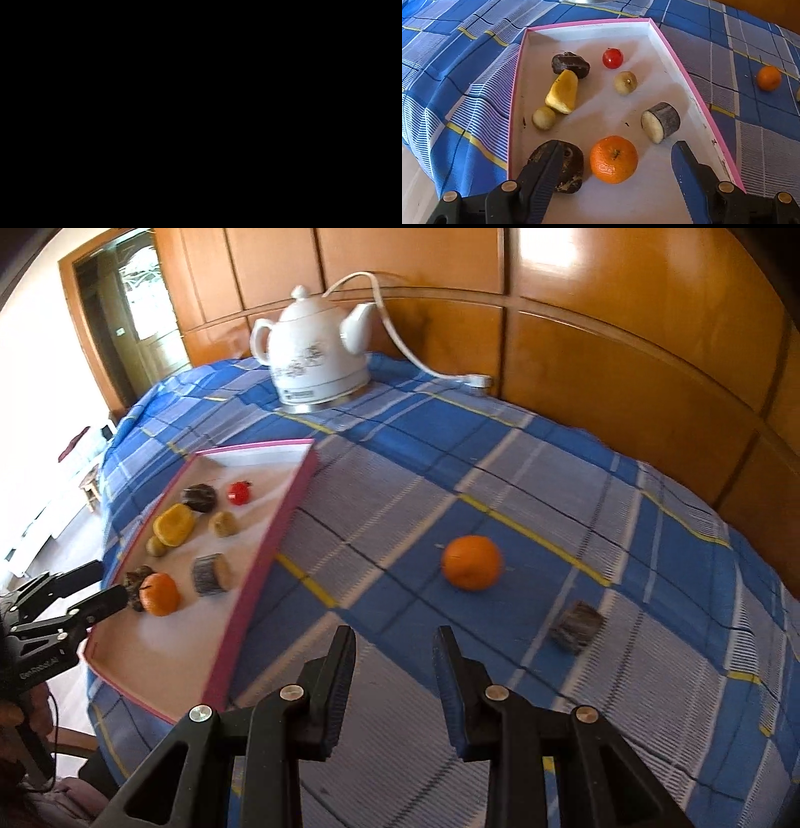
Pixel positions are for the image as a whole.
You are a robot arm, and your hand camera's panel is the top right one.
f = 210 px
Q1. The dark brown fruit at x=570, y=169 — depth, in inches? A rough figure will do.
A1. 6 inches, roughly.

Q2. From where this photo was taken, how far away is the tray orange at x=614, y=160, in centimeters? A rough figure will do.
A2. The camera is 15 centimeters from the tray orange at x=614, y=160.

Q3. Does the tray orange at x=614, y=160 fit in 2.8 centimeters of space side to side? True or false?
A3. false

